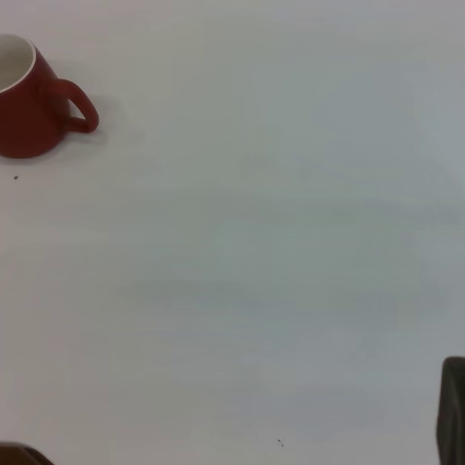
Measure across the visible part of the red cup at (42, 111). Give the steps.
Physical size ≈ 9.6 cm
Edge pixels: (42, 55), (42, 154)
Size in pixels = 154 − 55 = 99 px
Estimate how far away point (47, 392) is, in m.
0.470
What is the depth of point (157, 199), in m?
0.557
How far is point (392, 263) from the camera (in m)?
0.518
